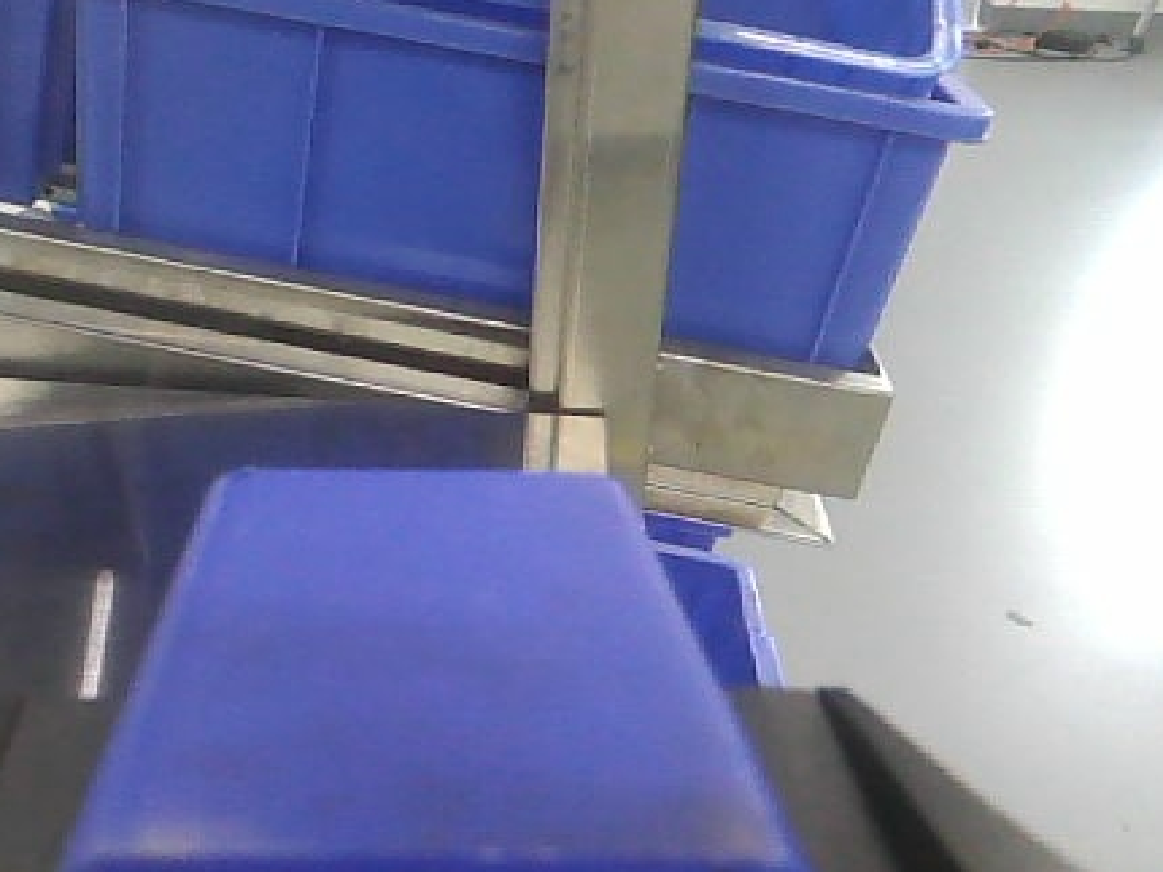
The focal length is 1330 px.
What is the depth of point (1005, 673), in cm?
169.7
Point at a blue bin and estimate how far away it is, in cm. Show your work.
Pixel: (430, 843)
Edge pixels: (93, 792), (767, 792)
Size in pixels = 767 - 93 = 674 px
Real size ~ 3.8 cm
Depth = focal length * real size / size in pixels = 1330 * 3.8 / 674 = 7.5 cm
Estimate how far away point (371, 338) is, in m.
0.718
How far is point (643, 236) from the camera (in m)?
0.628
